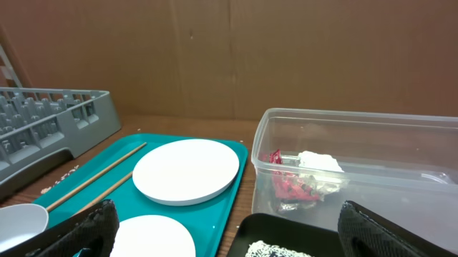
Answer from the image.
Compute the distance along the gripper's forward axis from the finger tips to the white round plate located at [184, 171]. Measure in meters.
Still 0.277 m.

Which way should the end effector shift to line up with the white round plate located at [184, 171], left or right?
From what I can see, left.

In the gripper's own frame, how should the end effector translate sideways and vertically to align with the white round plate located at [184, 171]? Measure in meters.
Move the gripper 0.078 m to the left and 0.176 m down.

